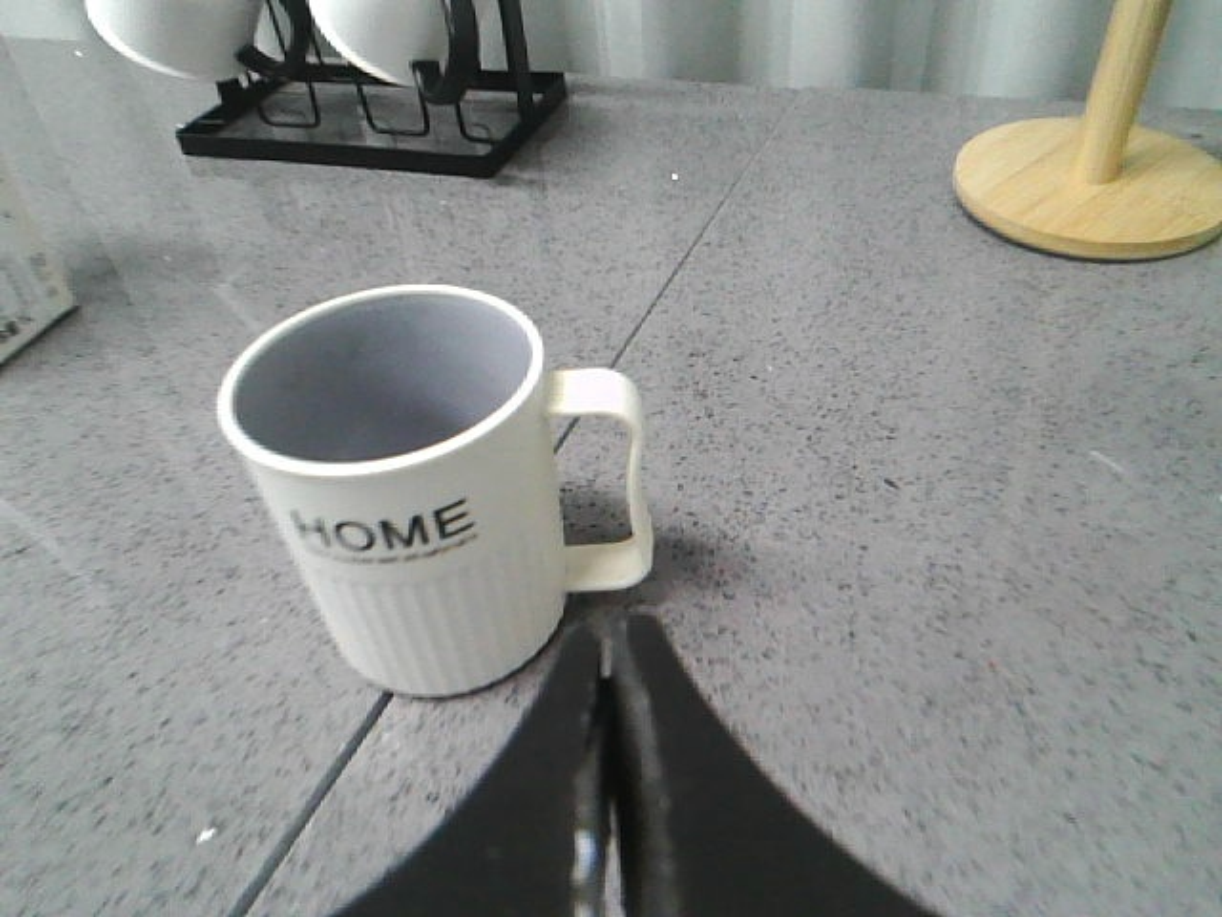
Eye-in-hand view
Width of the cup at (x=388, y=411) please. -> about 0.10 metres
